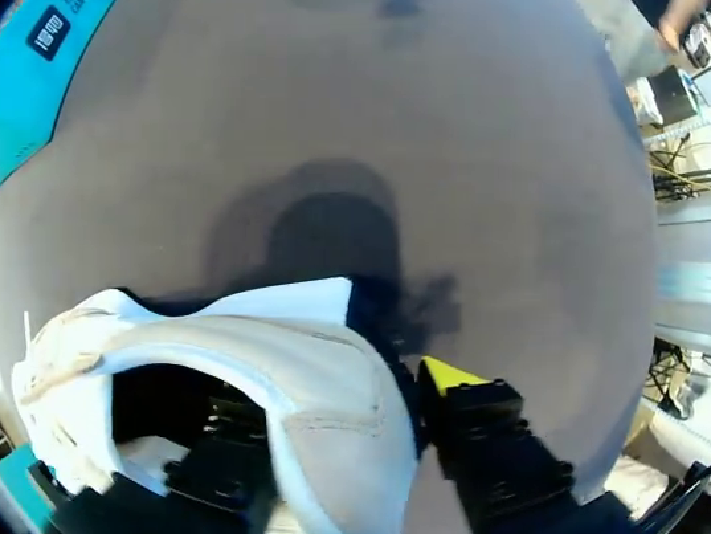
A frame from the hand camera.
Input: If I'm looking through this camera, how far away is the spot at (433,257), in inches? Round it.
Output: 6 in
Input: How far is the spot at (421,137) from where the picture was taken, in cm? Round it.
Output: 15 cm
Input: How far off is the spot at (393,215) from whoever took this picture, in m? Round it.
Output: 0.15 m
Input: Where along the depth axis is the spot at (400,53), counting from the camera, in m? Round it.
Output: 0.15 m
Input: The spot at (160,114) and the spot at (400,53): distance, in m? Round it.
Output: 0.17 m
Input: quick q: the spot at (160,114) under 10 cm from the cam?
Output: nope
